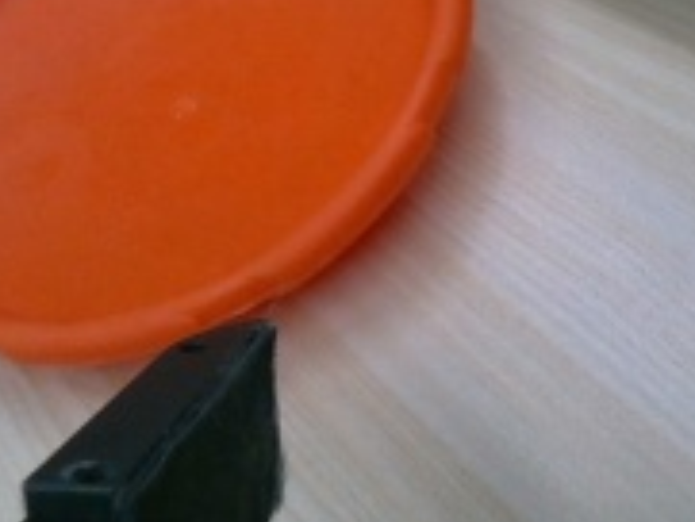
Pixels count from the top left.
The plate at (155, 94) appears at a camera distance of 219 millimeters.
From where the picture was taken, the spot at (577, 332) is about 154 millimeters away.
From where the picture was taken, the spot at (662, 332) is about 148 millimeters away.
Out of the spot at (132, 351) and the spot at (228, 201), closest to the camera is the spot at (132, 351).
From the lens, the spot at (224, 90) is about 214 millimeters away.
